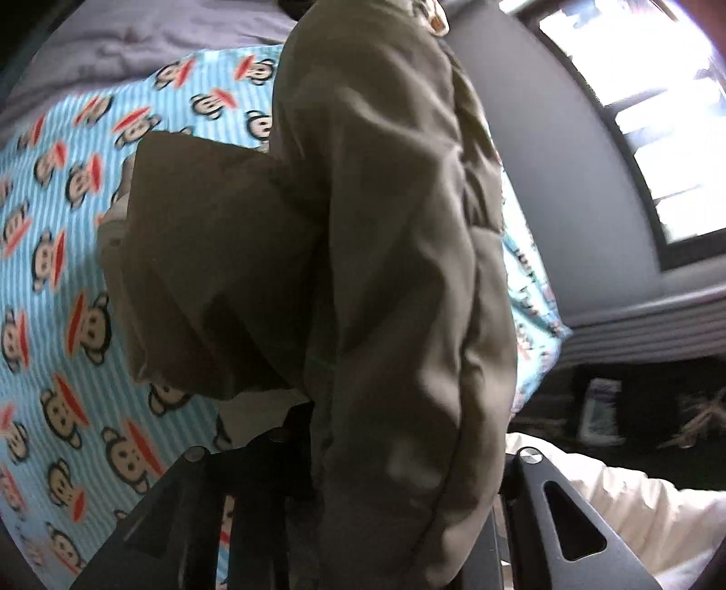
The z-distance from the camera to point [584, 385] is 825 millimeters.
Of point [538, 359] and point [581, 285], the more remote from the camera is point [581, 285].
The 3D distance between point [590, 177] and point [538, 359] comes to 641 millimeters.
Of the two, point [527, 389] and point [567, 423], the farther is point [567, 423].
From the viewpoint of this photo, point [590, 177] is 625 millimeters away.
The z-distance from the camera to point [551, 409] is 967 millimeters.
